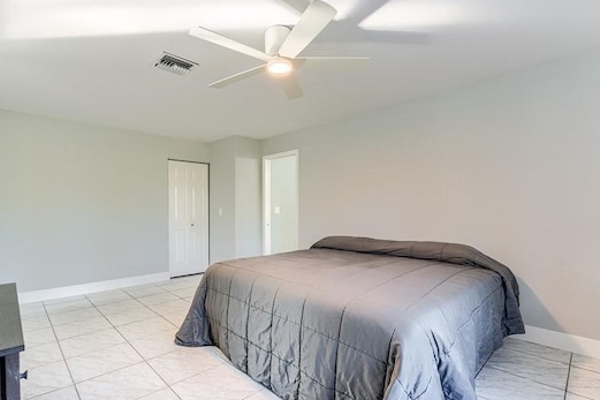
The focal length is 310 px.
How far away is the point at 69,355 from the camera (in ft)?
7.43

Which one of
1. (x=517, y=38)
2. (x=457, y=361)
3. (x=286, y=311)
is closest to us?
(x=457, y=361)

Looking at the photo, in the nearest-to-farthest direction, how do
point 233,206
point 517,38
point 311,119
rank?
point 517,38 → point 311,119 → point 233,206

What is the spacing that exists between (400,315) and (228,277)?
1.35 metres

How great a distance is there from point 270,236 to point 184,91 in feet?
9.43

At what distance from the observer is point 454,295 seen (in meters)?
1.83

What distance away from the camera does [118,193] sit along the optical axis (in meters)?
4.32

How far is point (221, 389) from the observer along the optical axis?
1.90 metres

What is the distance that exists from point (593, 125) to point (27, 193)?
223 inches

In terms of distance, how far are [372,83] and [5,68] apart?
3142 millimetres

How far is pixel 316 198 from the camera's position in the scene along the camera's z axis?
172 inches

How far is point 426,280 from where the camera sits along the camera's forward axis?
2019 mm

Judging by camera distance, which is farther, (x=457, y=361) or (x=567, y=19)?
(x=567, y=19)

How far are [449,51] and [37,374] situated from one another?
374 cm

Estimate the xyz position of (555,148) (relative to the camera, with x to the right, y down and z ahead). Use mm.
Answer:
(2032, -408, 2607)

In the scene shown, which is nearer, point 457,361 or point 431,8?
point 457,361

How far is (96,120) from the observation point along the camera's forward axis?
3939 millimetres

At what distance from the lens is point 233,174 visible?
194 inches

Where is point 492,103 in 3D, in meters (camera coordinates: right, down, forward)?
(1.72, -0.87, 2.93)

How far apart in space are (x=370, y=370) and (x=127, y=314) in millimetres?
2831

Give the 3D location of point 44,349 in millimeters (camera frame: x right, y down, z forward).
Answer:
(-2059, 1205, 2343)

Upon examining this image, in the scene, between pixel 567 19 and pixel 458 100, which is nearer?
pixel 567 19

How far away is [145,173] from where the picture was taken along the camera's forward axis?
4.61m
